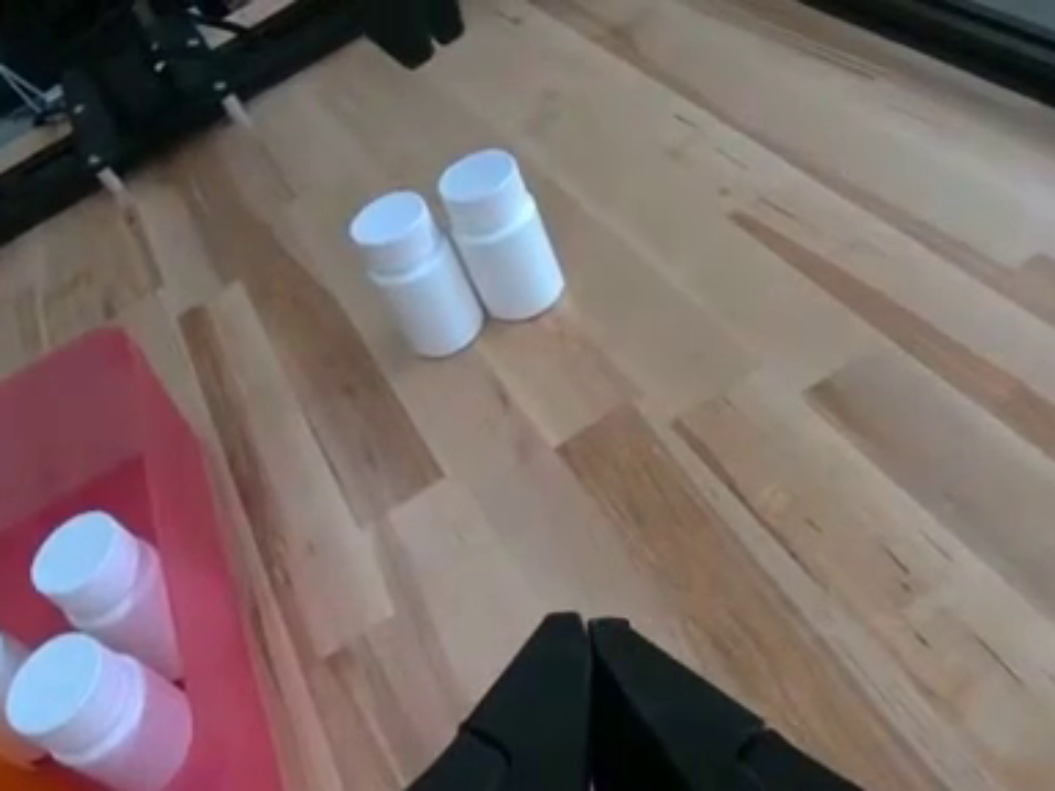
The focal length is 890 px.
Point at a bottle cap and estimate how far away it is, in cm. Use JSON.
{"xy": [72, 688], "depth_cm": 28.1}
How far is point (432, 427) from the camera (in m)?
0.404
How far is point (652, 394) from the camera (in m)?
0.372
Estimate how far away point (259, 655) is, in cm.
35.9
